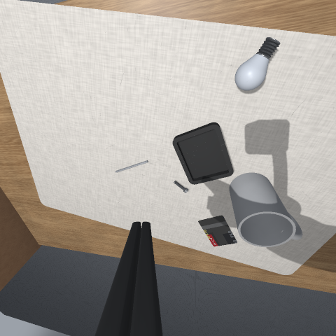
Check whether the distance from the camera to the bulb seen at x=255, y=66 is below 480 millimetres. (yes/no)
Yes

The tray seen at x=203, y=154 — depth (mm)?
295 millimetres

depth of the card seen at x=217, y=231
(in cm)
38.0 centimetres

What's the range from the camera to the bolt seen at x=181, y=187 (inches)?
13.0 inches

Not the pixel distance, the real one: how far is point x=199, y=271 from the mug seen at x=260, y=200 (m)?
1.517 metres

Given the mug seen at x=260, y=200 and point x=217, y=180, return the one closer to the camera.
The mug seen at x=260, y=200

